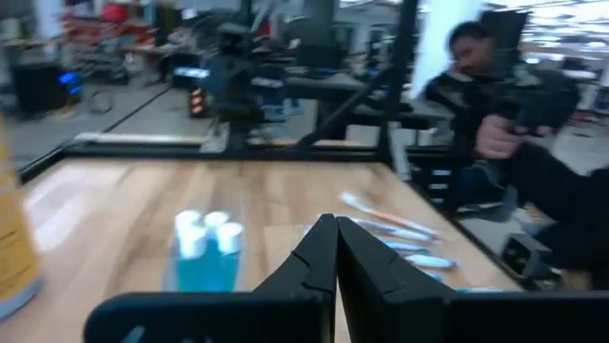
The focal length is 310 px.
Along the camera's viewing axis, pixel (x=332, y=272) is 7cm out.
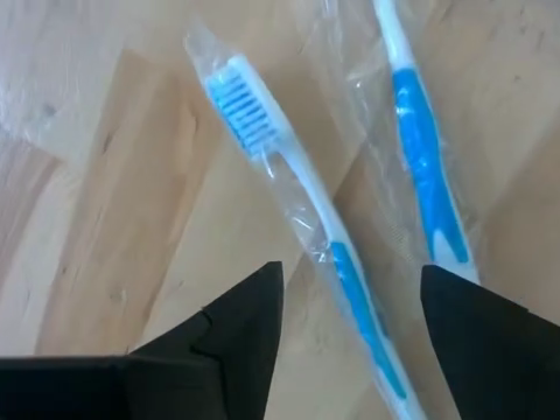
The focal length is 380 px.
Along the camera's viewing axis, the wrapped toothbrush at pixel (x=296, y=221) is 13cm out.
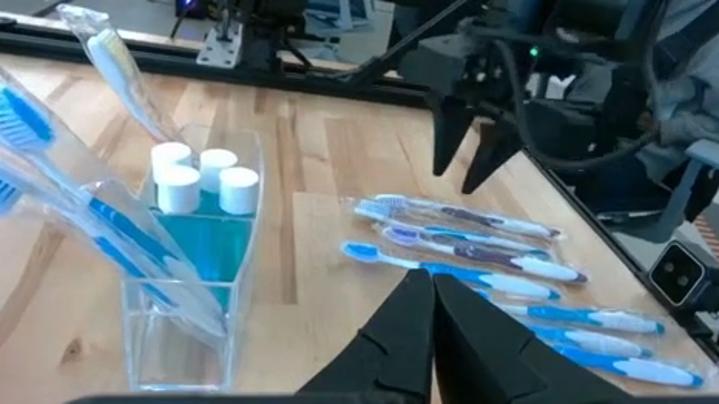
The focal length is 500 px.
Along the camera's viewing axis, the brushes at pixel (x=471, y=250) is 42cm out.
